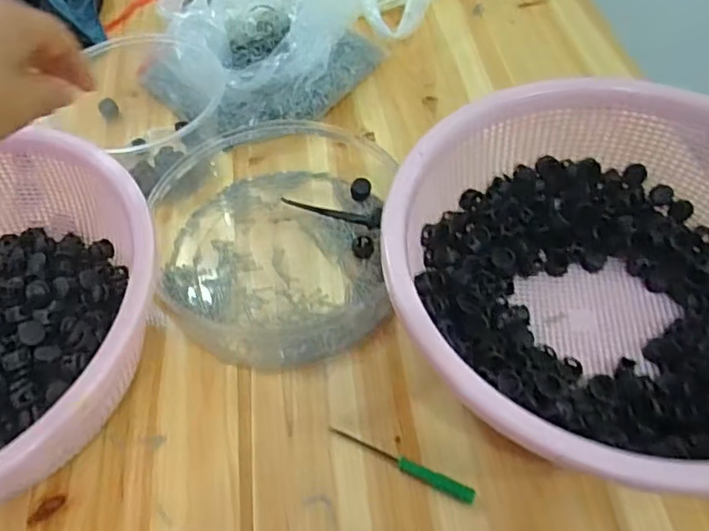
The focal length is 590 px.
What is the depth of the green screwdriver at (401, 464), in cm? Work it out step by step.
Edge pixels: (329, 429), (476, 499)
Actual size across the line of sight ≈ 10.2 cm
Apparent size = √((476 − 329)² + (499 − 429)²) = 163 px
Depth = focal length × actual size ÷ apparent size = 590 × 10.2 ÷ 163 = 36.9 cm
